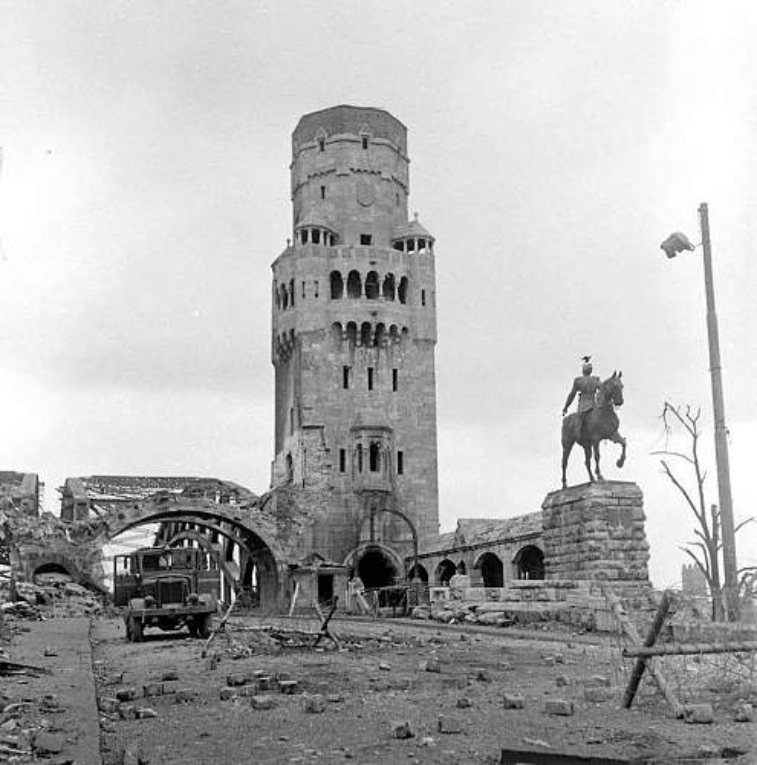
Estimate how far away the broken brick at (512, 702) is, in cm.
962.5
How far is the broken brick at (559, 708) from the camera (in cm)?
905.1
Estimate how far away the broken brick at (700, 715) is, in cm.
844.5
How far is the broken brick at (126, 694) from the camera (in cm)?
1065.2
